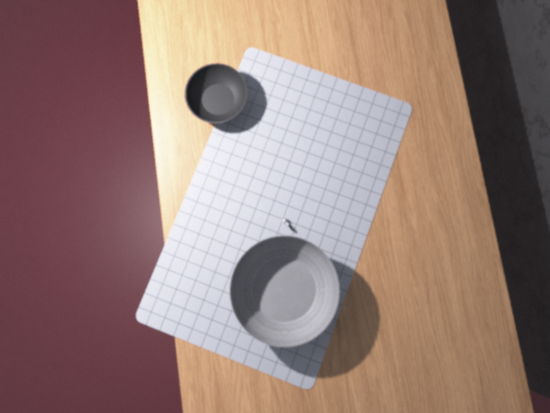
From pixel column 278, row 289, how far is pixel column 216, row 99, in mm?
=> 366 mm
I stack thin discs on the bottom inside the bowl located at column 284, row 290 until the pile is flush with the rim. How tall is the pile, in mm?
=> 48 mm
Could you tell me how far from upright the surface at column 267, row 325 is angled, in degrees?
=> 47°
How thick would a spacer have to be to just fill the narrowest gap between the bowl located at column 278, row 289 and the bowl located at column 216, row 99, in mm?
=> 222 mm
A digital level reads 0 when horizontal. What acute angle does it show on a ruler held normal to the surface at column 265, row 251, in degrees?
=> 42°
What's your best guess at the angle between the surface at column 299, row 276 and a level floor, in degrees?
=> 0°
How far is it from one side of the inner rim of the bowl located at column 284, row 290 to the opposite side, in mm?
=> 178 mm
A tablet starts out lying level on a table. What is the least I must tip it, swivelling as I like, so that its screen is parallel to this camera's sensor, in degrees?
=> 8°
